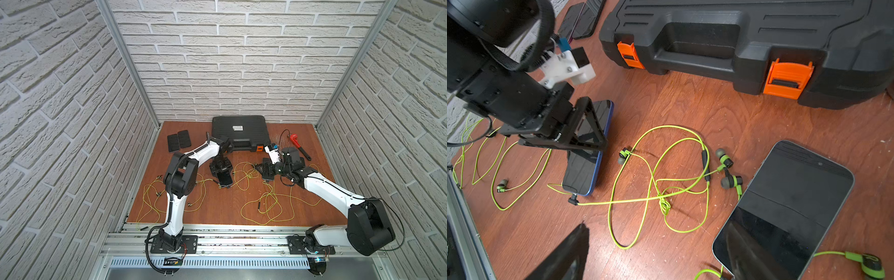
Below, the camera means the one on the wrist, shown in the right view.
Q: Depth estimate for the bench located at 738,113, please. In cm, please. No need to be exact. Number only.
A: 24
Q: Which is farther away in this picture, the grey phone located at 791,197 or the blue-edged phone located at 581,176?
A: blue-edged phone
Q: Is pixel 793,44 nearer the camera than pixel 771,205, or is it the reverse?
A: pixel 793,44
